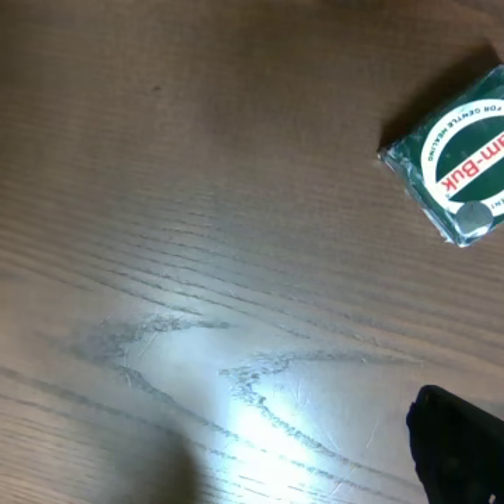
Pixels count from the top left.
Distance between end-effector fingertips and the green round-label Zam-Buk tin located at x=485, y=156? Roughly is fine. 20 cm
